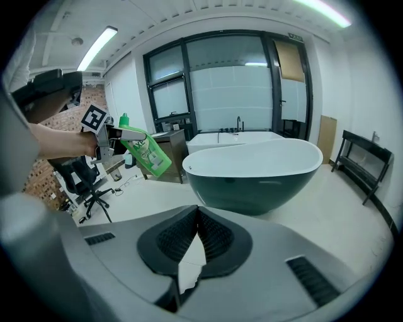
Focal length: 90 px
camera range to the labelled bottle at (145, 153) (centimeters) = 28
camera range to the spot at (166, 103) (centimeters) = 175
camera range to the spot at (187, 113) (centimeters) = 174
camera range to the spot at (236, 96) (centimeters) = 145
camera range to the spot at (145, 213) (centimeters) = 94
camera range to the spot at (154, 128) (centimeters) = 196
